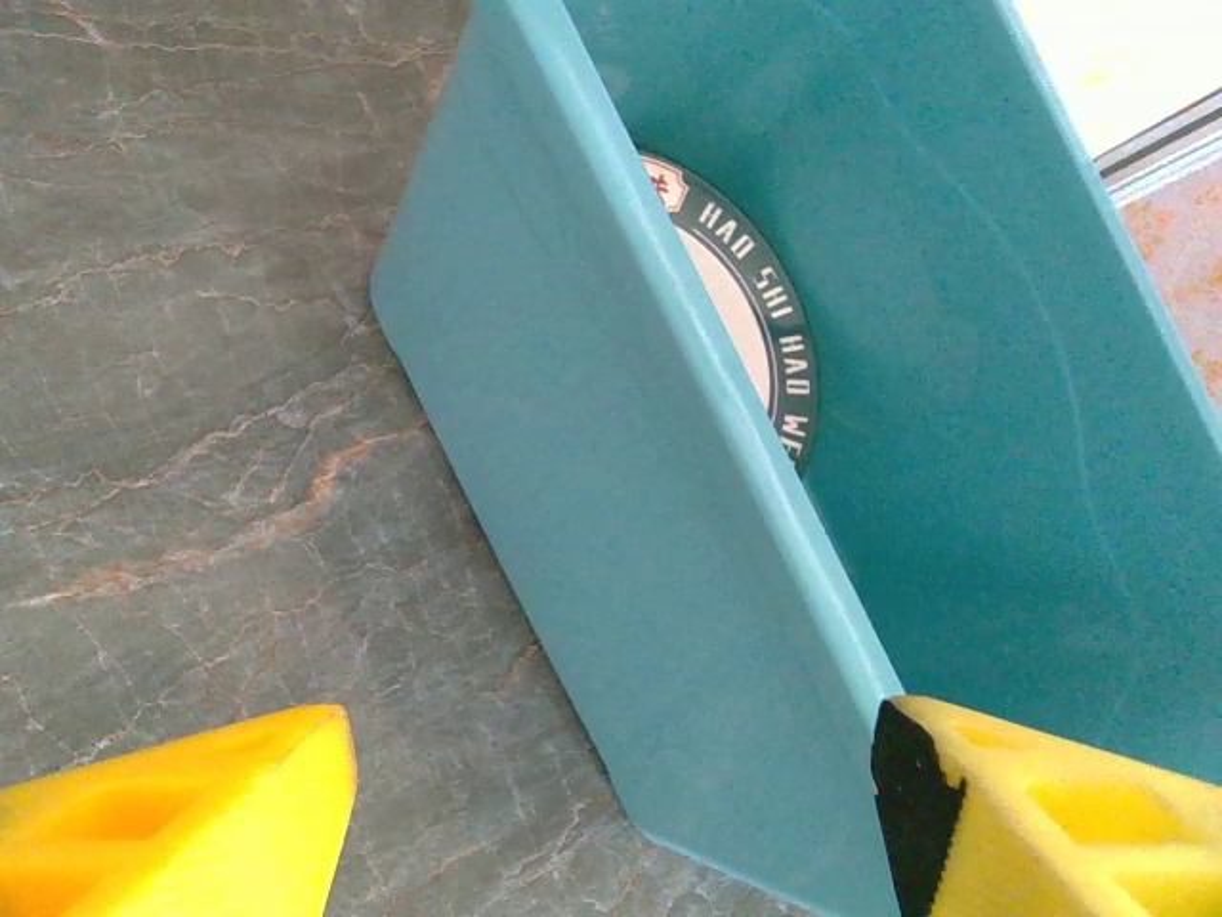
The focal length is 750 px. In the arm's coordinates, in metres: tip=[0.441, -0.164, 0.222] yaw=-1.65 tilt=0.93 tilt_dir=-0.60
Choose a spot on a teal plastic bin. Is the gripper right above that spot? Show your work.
Teal plastic bin: pixel (1012, 488)
Going straight down, the gripper lands at: (291, 721)
Offset right in the picture ≈ 0.271 m
Offset up in the picture ≈ 0.095 m
Picture right, in the arm's axes = (cos(yaw), sin(yaw)) = (cos(-1.65), sin(-1.65)) = (-0.079, -0.997)
Picture up, in the arm's axes = (-sin(yaw), cos(yaw)) = (0.997, -0.079)
Move = offset right × picture right + offset up × picture up = 0.271 × (-0.079, -0.997) + 0.095 × (0.997, -0.079) = (0.073, -0.278) m
Goal = tip + move = (0.441, -0.164) + (0.073, -0.278) = (0.514, -0.442) m
Length of the move = √(0.073² + (-0.278)²) = 0.287 m
Lined up (within 0.02 m)? 0.287 ≥ 0.02, so no
